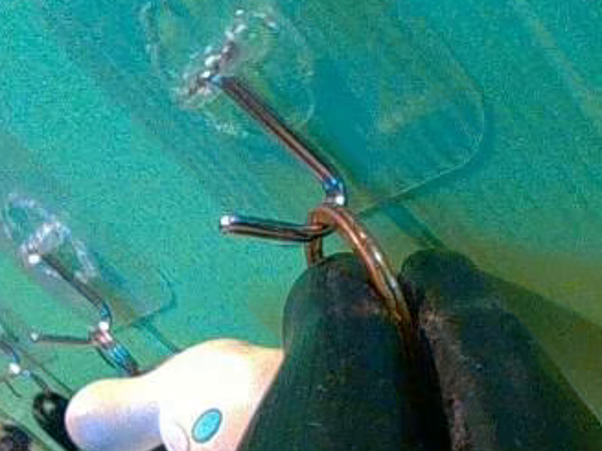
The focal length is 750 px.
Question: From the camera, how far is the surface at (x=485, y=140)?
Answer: 0.088 m

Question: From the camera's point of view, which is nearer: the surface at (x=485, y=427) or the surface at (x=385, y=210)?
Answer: the surface at (x=485, y=427)

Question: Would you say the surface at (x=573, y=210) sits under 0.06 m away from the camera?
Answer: no

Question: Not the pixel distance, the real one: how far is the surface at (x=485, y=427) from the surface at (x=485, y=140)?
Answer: 0.037 m

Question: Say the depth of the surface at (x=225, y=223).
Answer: 0.109 m

